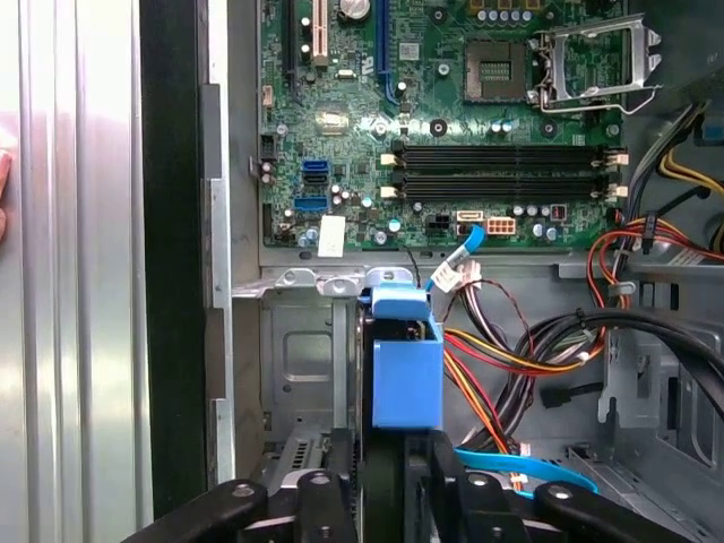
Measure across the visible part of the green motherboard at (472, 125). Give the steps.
True size ≈ 24.2 cm
Edge pixels: (261, 125), (620, 125)
Size in the image = 620 - 261 = 359 px
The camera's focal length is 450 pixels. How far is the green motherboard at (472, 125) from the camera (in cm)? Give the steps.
Distance from the camera = focal length × true size / size in the image = 450 × 24.2 / 359 = 30.3 cm
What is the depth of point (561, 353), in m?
0.273
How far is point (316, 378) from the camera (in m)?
0.322
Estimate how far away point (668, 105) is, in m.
0.293
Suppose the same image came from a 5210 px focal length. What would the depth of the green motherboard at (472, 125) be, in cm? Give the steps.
Distance from the camera = focal length × true size / size in the image = 5210 × 24.2 / 359 = 351.2 cm
